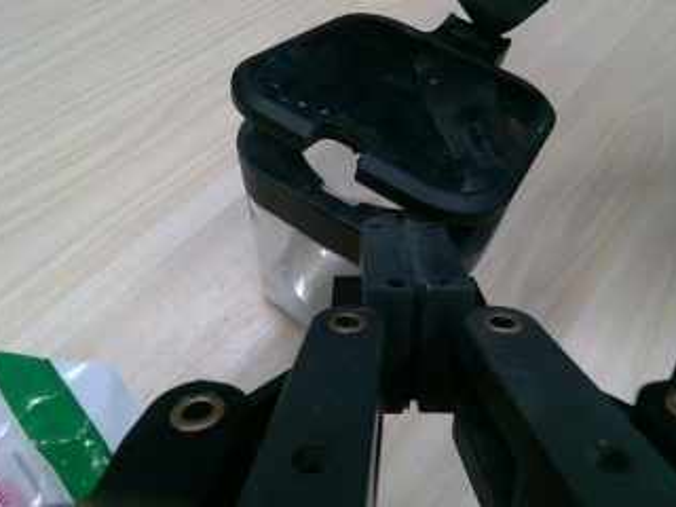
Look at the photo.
Give me the depth of pixel (142, 322). [cm] Roughly is fine. Format: JSON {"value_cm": 18}
Can you tell me which is farther away, pixel (125, 254) or pixel (140, 132)? Format: JSON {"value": "pixel (140, 132)"}
How far does the camera sit from pixel (13, 239), in cm? Roughly is fine. Format: JSON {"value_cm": 20}
depth of pixel (432, 273)
[cm] Roughly is fine. Format: JSON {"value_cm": 8}
For this image, determine the depth of pixel (36, 180). [cm] Roughly is fine. Format: JSON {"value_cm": 22}
